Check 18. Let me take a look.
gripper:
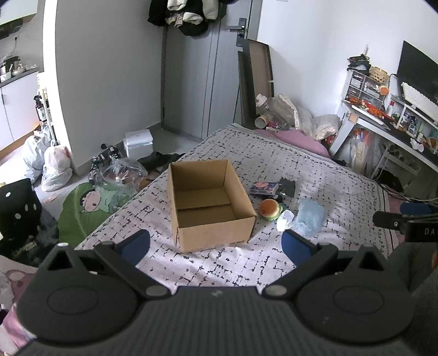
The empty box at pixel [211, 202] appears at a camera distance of 53.0 centimeters.
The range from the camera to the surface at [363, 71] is 75.9 centimeters.
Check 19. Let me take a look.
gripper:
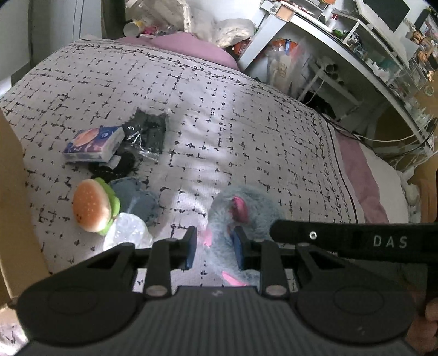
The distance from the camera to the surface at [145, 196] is 20.8 centimeters.
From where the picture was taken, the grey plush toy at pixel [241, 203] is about 15.6 centimeters away.
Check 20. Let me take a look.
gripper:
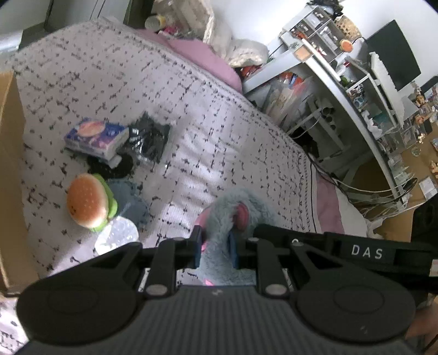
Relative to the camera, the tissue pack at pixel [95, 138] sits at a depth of 20.0 centimeters.
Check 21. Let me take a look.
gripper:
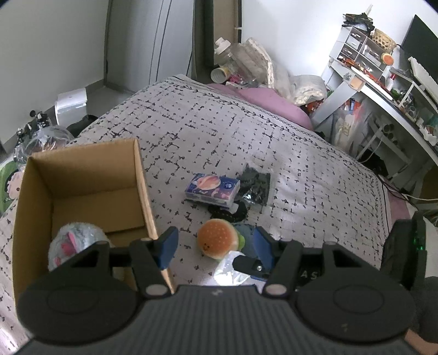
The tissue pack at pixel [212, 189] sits 29.7 centimeters from the camera.
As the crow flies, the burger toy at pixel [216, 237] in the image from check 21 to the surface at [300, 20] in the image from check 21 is 100.8 centimeters.
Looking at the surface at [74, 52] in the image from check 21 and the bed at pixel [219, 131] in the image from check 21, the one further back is the surface at [74, 52] in the image from check 21.
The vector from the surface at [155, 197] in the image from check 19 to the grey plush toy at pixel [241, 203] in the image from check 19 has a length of 10.6 centimeters.
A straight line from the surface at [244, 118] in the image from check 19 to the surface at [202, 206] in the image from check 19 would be 21.0 centimeters long.
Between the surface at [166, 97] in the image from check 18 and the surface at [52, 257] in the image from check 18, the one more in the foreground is the surface at [52, 257] in the image from check 18.
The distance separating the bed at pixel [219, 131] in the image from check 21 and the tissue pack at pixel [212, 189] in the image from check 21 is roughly 18.2 centimeters.
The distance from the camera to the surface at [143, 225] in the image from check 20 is 21.6 centimeters.
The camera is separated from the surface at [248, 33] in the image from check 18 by 104.8 centimeters.
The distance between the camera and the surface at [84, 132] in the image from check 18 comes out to 113.7 centimeters.
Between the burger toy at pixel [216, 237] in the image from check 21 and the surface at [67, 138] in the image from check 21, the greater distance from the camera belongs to the surface at [67, 138] in the image from check 21.
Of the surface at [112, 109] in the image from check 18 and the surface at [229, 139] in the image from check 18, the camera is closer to the surface at [229, 139] in the image from check 18.
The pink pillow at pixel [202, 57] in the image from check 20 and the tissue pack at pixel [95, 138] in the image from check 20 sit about 45.0 centimeters from each other.
